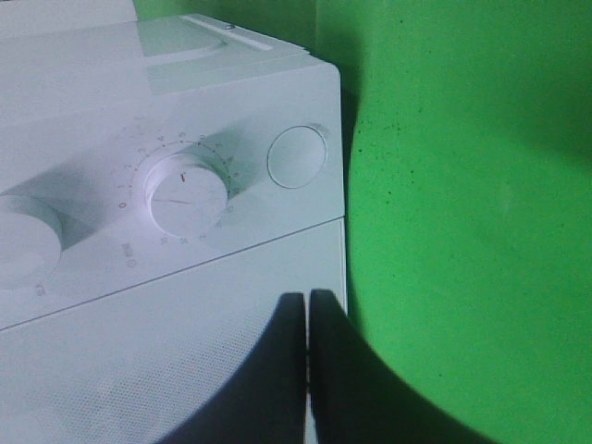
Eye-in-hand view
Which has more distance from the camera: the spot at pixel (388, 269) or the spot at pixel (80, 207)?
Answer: The spot at pixel (388, 269).
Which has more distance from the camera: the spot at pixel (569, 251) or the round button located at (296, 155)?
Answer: The round button located at (296, 155).
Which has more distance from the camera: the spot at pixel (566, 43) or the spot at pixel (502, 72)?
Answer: The spot at pixel (502, 72).
